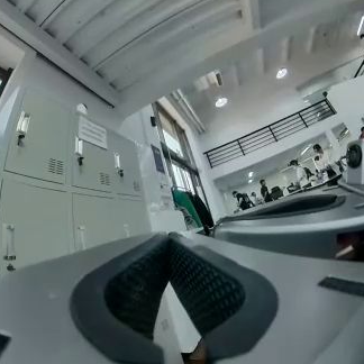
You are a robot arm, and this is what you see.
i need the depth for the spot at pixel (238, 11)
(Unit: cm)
119 cm.
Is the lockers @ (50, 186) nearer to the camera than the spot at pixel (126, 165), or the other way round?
The lockers @ (50, 186).
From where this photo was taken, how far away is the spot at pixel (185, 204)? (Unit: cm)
273 cm.
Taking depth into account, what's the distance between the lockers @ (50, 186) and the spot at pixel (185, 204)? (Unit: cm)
227 cm.
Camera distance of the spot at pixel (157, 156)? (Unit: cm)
270 cm.
